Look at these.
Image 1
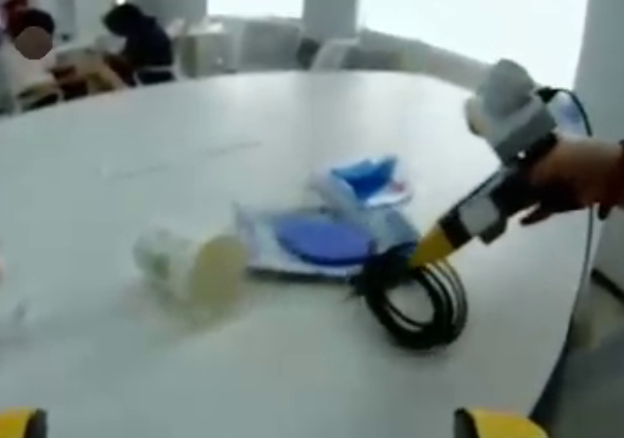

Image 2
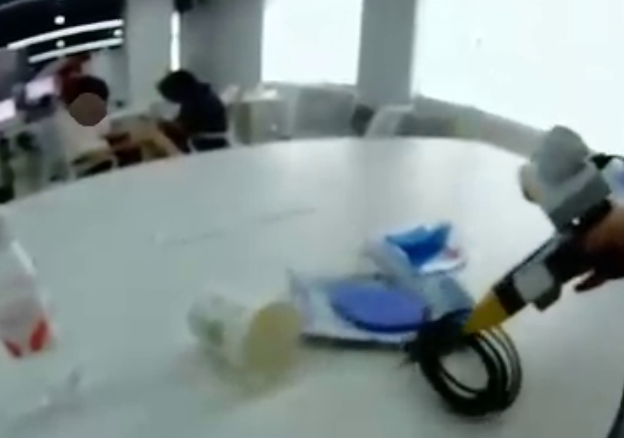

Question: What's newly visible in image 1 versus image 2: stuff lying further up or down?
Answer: Down

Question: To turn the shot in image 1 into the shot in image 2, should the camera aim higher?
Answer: Yes

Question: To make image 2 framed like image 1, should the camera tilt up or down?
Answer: Down

